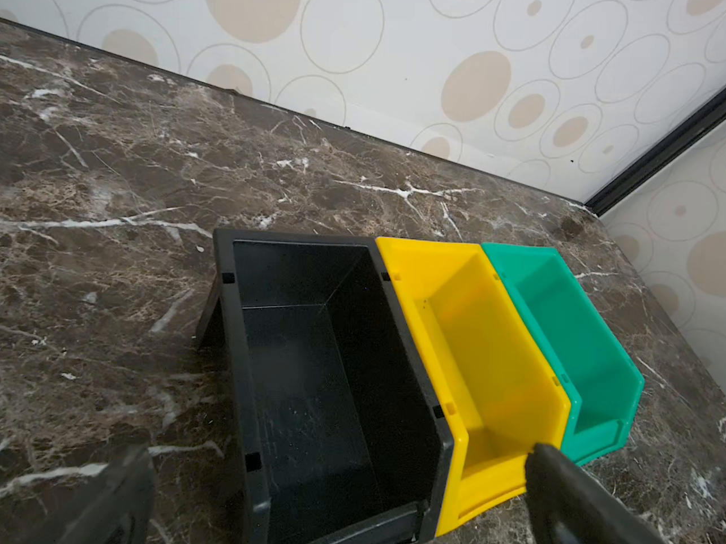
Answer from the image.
Operator: Hey, can you tell whether the green plastic bin at <583, 352> is left or right of the gripper in this picture?
Robot: Right
Operator: In terms of the image's left and right, which way does the black bin at <345, 441> go to reach the green plastic bin at <583, 352>?
Robot: Right
Operator: If we drive the gripper forward 300 mm, do the fingertips stop short of the point where they'd be even with the yellow bin at <499, 391>?
Robot: No
Operator: To get to the green plastic bin at <583, 352>, what vertical direction in the photo does the black bin at <345, 441> need to move in?
Robot: Up
